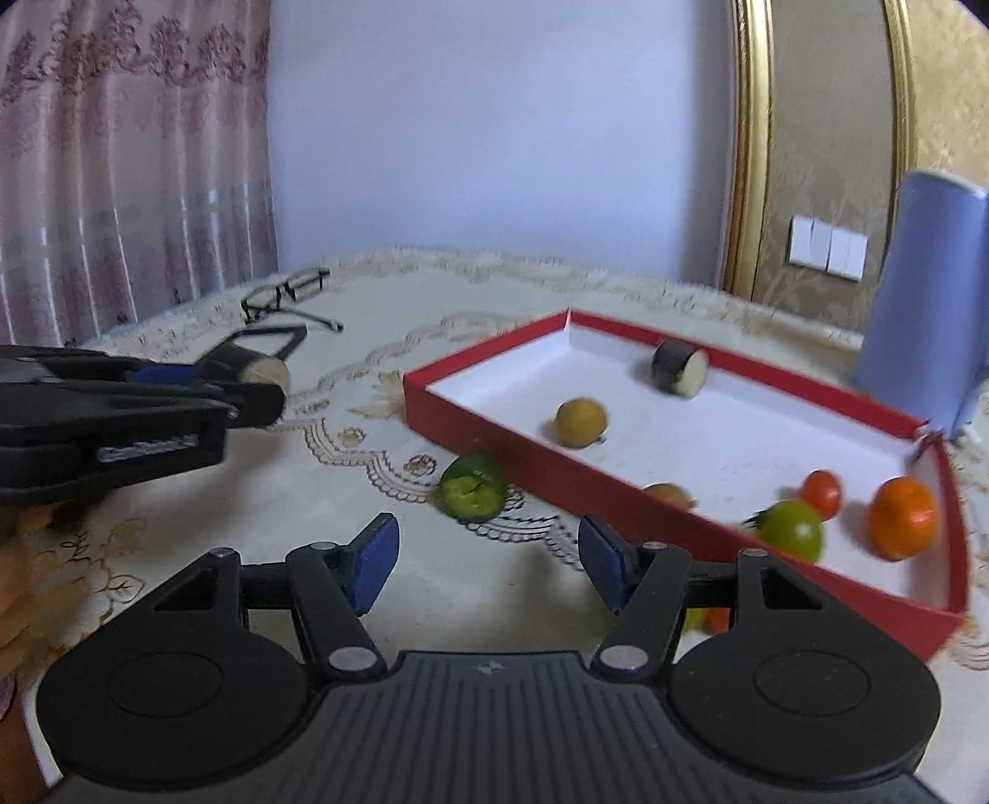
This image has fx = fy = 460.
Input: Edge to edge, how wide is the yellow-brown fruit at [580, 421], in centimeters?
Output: 3.2 centimeters.
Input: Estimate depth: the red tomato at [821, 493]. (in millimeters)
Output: 189 millimeters.
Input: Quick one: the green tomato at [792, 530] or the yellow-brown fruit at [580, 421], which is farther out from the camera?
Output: The yellow-brown fruit.
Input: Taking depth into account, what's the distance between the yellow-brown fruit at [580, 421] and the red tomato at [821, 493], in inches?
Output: 5.4 inches.
